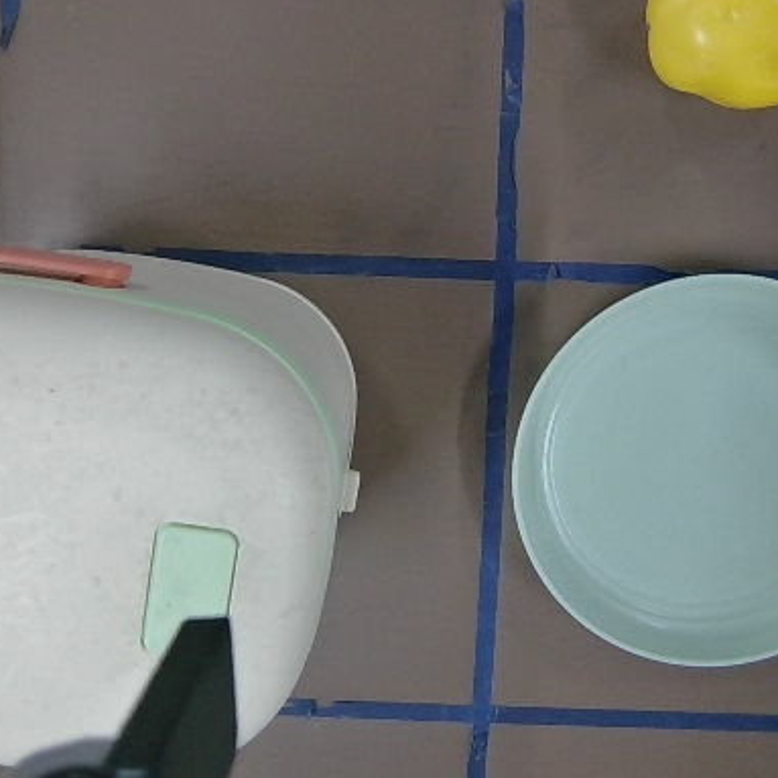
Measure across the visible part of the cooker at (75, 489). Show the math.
Actual size ≈ 16.1 cm
Edges: (75, 252), (75, 738)
Size in the image = 738 − 252 = 486 px
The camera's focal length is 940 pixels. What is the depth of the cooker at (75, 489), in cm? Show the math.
Depth = focal length × actual size / size in the image = 940 × 16.1 / 486 = 31.1 cm
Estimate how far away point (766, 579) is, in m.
0.48
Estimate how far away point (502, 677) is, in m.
0.50
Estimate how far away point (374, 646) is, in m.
0.50
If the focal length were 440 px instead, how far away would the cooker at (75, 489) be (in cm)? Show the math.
Depth = focal length × actual size / size in the image = 440 × 16.1 / 486 = 14.6 cm
